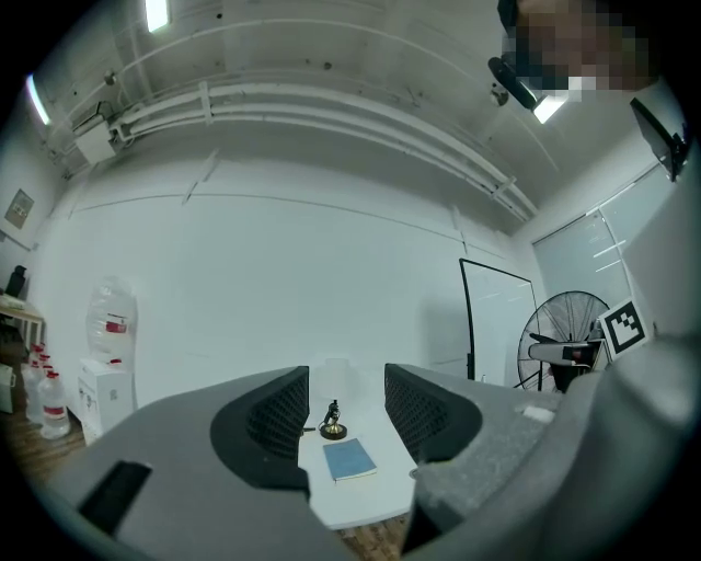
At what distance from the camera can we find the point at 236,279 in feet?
2.83

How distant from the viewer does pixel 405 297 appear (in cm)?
111.4

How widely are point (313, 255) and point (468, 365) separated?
1.12 m

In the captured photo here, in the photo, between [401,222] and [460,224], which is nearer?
[401,222]

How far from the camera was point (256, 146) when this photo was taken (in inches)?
52.05

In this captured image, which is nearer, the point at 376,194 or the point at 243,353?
the point at 243,353

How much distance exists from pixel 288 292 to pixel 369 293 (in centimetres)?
50.0

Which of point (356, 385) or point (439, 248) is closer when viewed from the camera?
point (356, 385)

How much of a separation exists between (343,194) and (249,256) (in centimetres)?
90.2

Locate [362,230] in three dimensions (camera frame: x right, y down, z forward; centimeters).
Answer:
(8.4, -37.9, 121.4)

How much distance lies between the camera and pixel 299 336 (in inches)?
33.71

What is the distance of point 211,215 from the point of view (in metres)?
0.95

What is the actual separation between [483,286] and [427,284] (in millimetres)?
403

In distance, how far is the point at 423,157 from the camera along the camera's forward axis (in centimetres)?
127.0

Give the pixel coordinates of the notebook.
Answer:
(348, 461)

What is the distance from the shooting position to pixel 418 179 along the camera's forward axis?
1749 mm

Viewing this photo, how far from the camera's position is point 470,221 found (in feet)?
5.77

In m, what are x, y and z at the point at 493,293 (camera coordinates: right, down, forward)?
(1.015, 0.088, 0.962)
